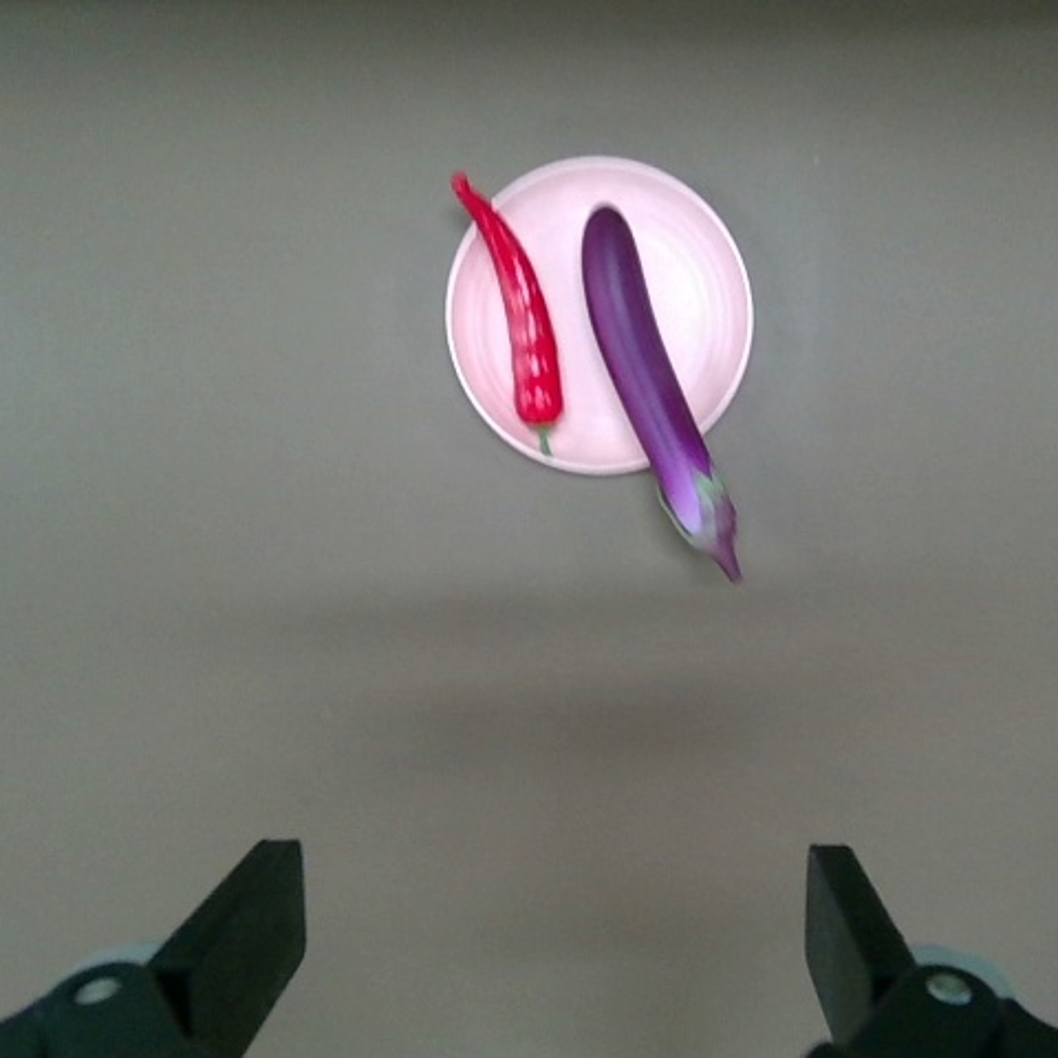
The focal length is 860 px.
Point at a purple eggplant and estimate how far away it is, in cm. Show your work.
Location: (697, 501)
Edges: (589, 220), (715, 559)
Size in the image = √((715 − 589)² + (559 − 220)²) = 362 px
Physical size ≈ 22.7 cm
Distance from the camera = focal length × physical size / size in the image = 860 × 22.7 / 362 = 53.9 cm
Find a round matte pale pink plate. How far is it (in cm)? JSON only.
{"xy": [691, 263], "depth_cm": 56.1}
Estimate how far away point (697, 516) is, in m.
0.520
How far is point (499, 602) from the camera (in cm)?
59.0
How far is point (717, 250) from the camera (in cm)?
55.3
